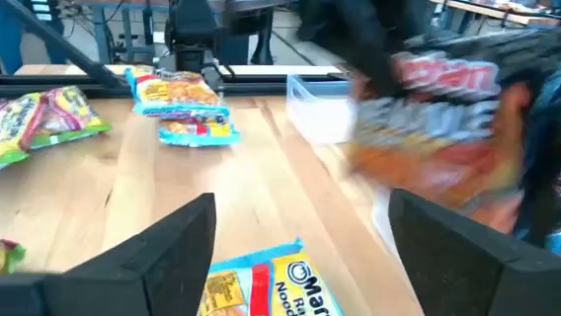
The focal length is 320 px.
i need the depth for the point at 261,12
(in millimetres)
~200 millimetres.

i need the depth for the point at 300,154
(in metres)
~0.494 metres.

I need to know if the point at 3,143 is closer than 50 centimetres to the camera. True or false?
True.

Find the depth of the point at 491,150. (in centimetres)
~18.9 centimetres.

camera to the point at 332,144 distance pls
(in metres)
~0.529 metres.

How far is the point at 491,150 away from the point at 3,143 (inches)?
~17.6 inches.

